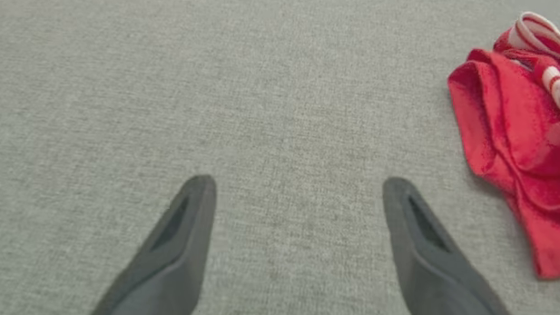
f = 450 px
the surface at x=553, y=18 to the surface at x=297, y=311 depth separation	156 millimeters
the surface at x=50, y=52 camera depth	250 millimeters
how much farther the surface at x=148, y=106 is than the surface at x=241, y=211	43 millimeters
